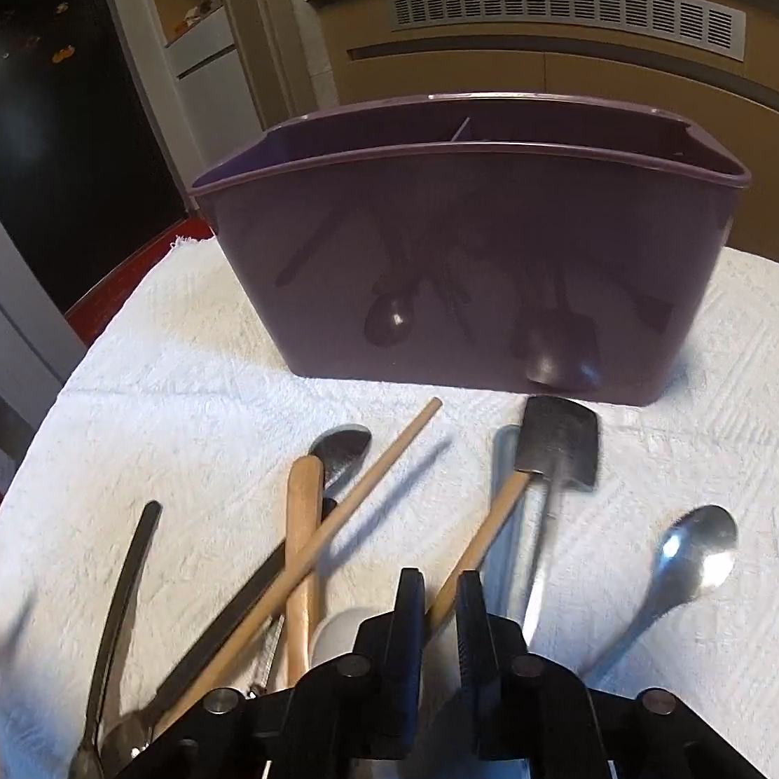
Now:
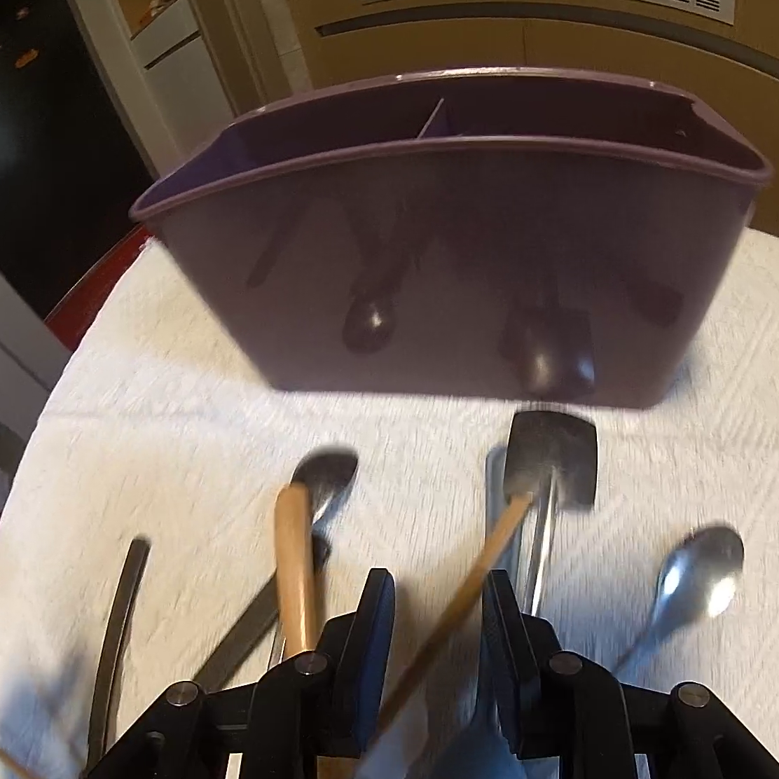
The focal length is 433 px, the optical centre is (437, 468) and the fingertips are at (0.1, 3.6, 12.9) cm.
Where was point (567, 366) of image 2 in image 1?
[571, 365]
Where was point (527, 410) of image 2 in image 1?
[537, 397]
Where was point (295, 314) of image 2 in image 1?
[323, 300]
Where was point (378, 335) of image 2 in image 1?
[398, 331]
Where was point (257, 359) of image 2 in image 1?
[283, 346]
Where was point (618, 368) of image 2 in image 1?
[618, 367]
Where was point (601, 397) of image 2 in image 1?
[602, 394]
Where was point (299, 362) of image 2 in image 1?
[321, 352]
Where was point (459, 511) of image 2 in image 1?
[466, 486]
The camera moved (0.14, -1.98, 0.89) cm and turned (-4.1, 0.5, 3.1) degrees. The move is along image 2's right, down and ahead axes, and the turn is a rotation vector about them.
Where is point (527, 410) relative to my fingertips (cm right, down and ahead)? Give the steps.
Match in image 1: (537, 397)
Lens distortion: small
Corrected for the turn = (537, 397) rotated by (4.1, -0.5, -3.1) degrees = (530, 360)
Disparity in y = 360 − 410 = -50 px
Pixels from centre = 360 − 468 = -108 px
Depth = (focal length × move down − pixels from centre × move ahead) ÷ disparity = (433 × (-1.98) − (-108) × 0.89) ÷ (-50) = (-857.34 − (-96.12)) ÷ (-50) = -761.22 ÷ (-50) = 15.2 cm
Right of the camera = (x − centre x) × depth ÷ focal length = (527 − 437) × 15.2 ÷ 433 = 3.2 cm
Down from the camera = (y − centre y) × depth ÷ focal length = (410 − 468) × 15.2 ÷ 433 = -2.0 cm
Offset = (right, down, depth) − fingertips = (3.2, -2.0, 15.2) − (0.1, 3.6, 12.9) = (3.1, -5.6, 2.3) cm
Would closing now pinch that exact spot? no
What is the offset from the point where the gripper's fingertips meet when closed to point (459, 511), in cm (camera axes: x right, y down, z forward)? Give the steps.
Match in image 1: (466, 486)
Lens distortion: small
Corrected for the turn = (466, 486) rotated by (4.1, -0.5, -3.1) degrees = (462, 454)
Disparity in y = 454 − 511 = -57 px
Pixels from centre = 454 − 468 = -14 px
Depth = (focal length × move down − pixels from centre × move ahead) ÷ disparity = (433 × (-1.98) − (-14) × 0.89) ÷ (-57) = (-857.34 − (-12.46)) ÷ (-57) = -844.88 ÷ (-57) = 14.8 cm
Right of the camera = (x − centre x) × depth ÷ focal length = (459 − 437) × 14.8 ÷ 433 = 0.8 cm
Down from the camera = (y − centre y) × depth ÷ focal length = (511 − 468) × 14.8 ÷ 433 = 1.5 cm
Offset = (right, down, depth) − fingertips = (0.8, 1.5, 14.8) − (0.1, 3.6, 12.9) = (0.7, -2.1, 1.9) cm
Would closing now pinch that exact spot? no
